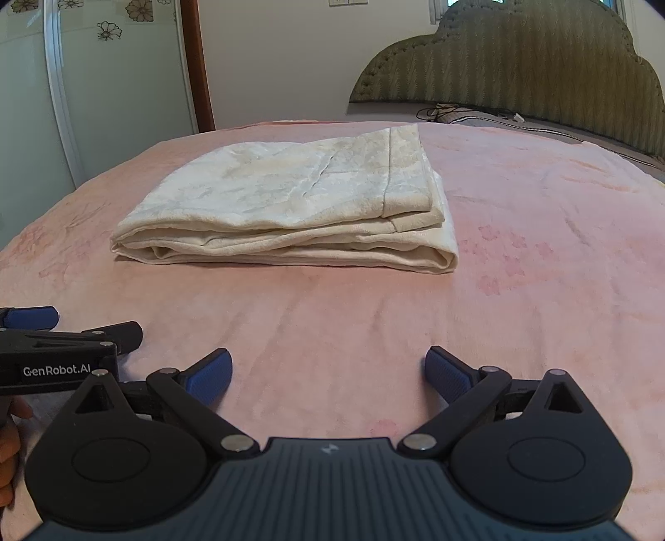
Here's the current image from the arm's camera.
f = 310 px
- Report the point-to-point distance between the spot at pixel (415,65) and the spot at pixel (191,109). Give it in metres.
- ~1.096 m.
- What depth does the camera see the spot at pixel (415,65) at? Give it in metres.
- ~1.049 m.
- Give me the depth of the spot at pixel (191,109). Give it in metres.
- ~1.293 m.
